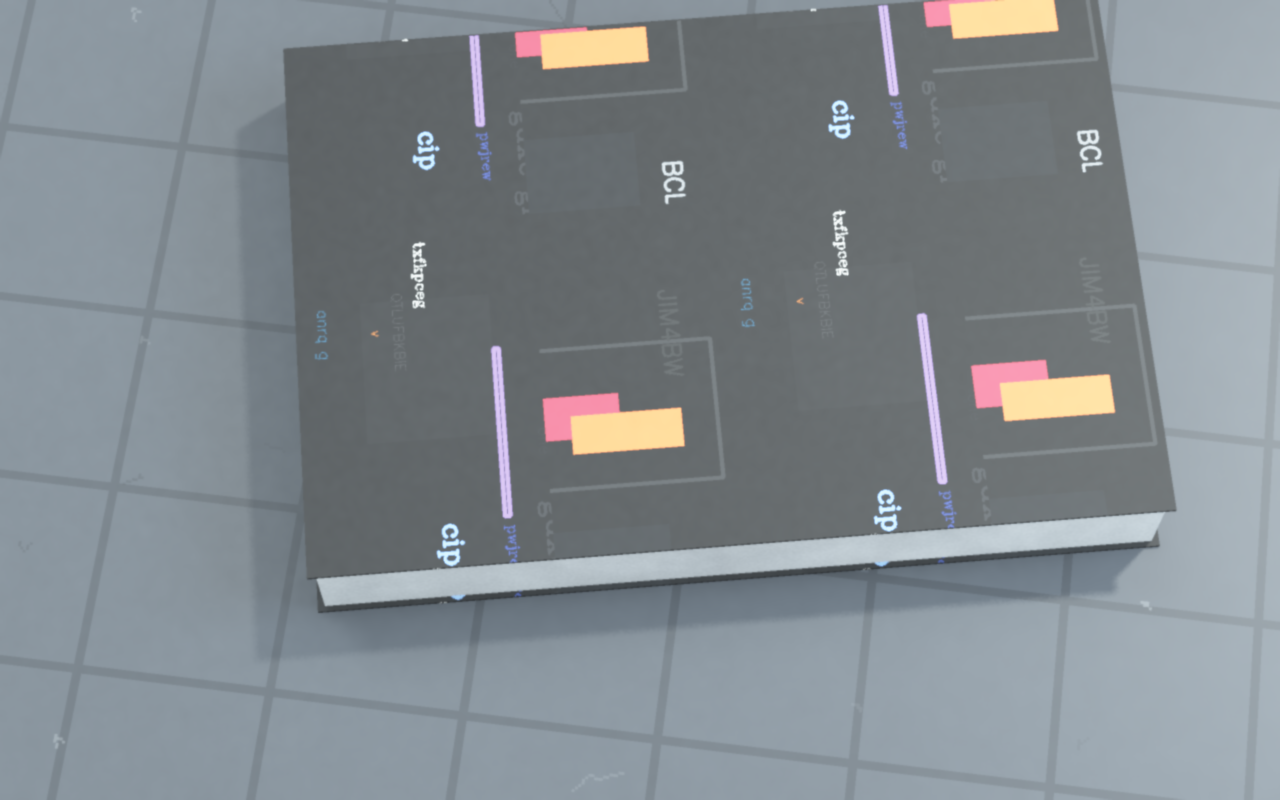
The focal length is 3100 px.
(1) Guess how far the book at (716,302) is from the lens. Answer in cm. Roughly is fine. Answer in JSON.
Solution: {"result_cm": 81}
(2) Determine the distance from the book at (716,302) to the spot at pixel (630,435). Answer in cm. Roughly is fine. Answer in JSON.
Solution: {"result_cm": 4}
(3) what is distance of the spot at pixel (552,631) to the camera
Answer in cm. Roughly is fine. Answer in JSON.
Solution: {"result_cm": 81}
